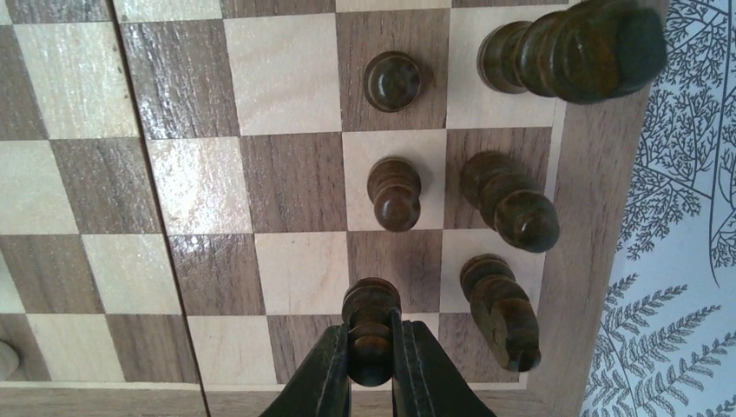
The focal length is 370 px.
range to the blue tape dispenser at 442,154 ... Not in frame.
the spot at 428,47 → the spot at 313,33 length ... 31 millimetres.
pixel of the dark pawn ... 371,303
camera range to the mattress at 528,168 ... No mattress in this image.
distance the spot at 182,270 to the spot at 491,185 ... 101 millimetres.
